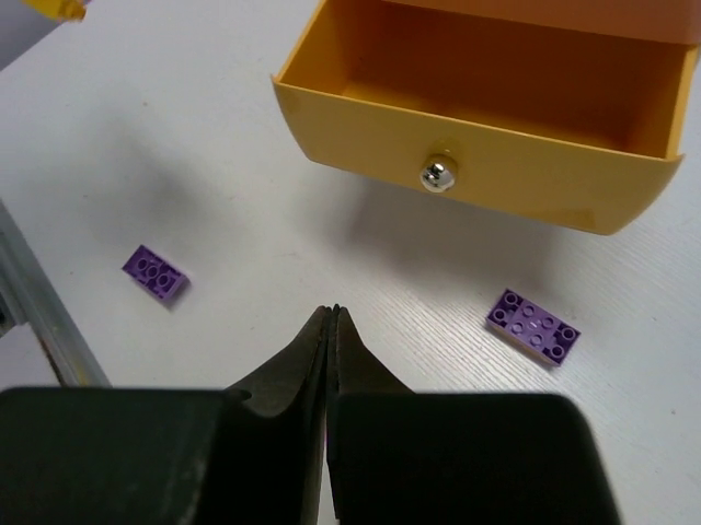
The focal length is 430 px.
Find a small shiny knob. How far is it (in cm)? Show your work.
Location: (439, 174)
Edges: (421, 173), (456, 173)
Apparent size = 456 - 421 = 35 px
Physical size ≈ 2.0 cm
Depth = focal length * physical size / apparent size = 430 * 2.0 / 35 = 24.6 cm
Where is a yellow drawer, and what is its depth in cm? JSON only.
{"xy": [553, 125], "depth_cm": 29.2}
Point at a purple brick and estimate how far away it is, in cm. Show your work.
Location: (531, 327)
Edges: (520, 346), (543, 310)
Apparent size = sqrt((543 - 520)^2 + (346 - 310)^2) = 43 px
Physical size ≈ 3.3 cm
Depth = focal length * physical size / apparent size = 430 * 3.3 / 43 = 33.0 cm
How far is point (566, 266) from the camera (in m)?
0.35
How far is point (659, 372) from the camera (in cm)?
31.5
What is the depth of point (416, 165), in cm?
27.0
